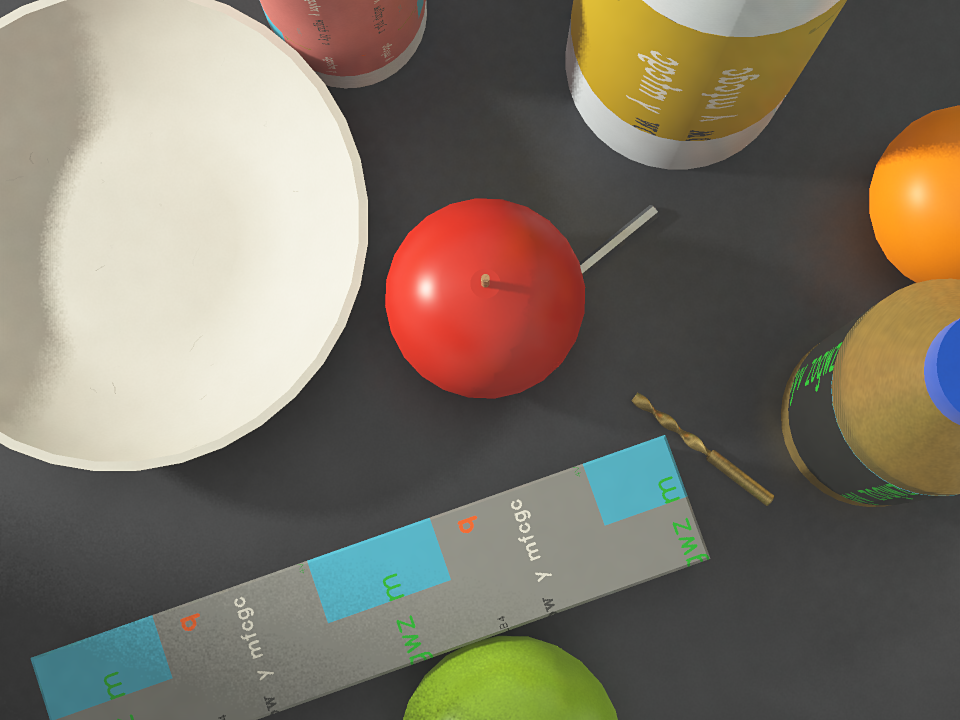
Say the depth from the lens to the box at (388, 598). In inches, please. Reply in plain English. Estimated at 21.3 inches.
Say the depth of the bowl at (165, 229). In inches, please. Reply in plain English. Estimated at 23.4 inches.
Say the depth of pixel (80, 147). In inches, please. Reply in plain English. Estimated at 23.6 inches.
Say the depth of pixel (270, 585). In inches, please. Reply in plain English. Estimated at 21.3 inches.
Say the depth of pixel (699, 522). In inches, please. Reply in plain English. Estimated at 23.1 inches.
